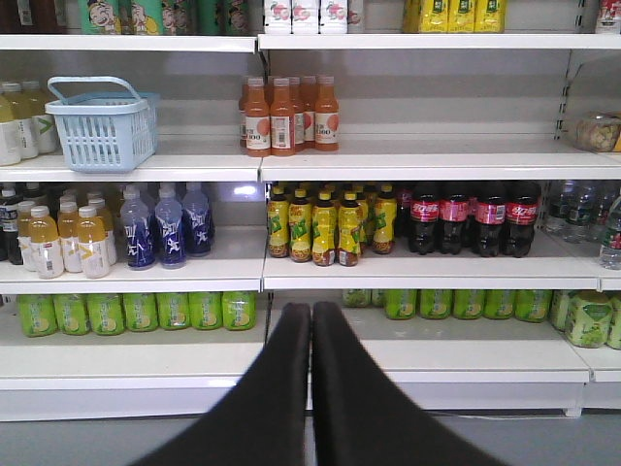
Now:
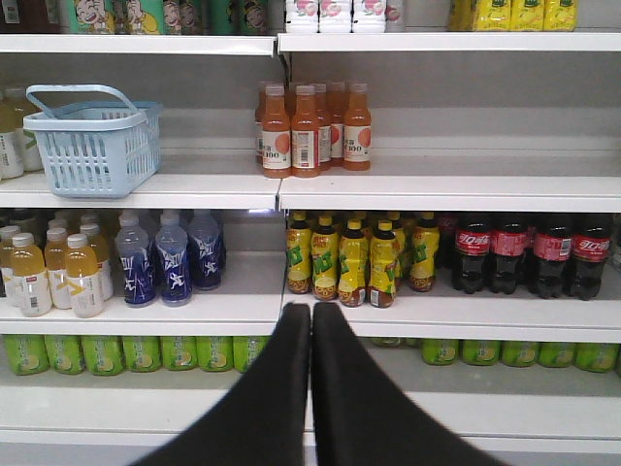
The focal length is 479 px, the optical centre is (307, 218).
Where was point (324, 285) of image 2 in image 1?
[300, 249]
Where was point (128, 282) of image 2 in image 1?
[131, 248]
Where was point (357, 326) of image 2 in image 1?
[328, 281]
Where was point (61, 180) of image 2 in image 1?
[77, 156]
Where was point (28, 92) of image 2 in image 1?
[49, 83]
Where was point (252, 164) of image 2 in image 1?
[237, 147]
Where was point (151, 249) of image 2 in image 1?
[150, 221]
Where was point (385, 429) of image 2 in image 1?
on the gripper
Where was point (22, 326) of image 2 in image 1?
[39, 287]
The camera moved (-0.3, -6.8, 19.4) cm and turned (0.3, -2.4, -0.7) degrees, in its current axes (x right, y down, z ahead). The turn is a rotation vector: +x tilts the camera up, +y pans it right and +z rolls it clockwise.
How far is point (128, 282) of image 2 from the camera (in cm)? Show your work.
Same point in image 1: (131, 248)
Lens distortion: small
Without the rotation = (131, 248) rotated by (-0.3, 2.4, 0.7) degrees = (153, 248)
Shift in y = 248 - 282 = -34 px
Pixels from centre = 248 - 218 = 30 px
Depth = (focal length · move down - pixels from centre · move ahead) / shift = (479 · (-6.8) - 30 · 19.4) / (-34) = (-3257.2 - 582) / (-34) = -3839.2 / (-34) = 112.9 cm
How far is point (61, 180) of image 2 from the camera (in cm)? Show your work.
Same point in image 1: (77, 156)
Lens distortion: small
Without the rotation = (77, 156) rotated by (-0.3, 2.4, 0.7) degrees = (102, 157)
Shift in x = 102 - 61 = 41 px
Pixels from centre = 102 - 307 = -205 px
Depth = (focal length · move right - pixels from centre · move ahead) / shift = (479 · (-0.3) - (-205) · 19.4) / 41 = (-143.7 - (-3977)) / 41 = 3833.3 / 41 = 93.5 cm
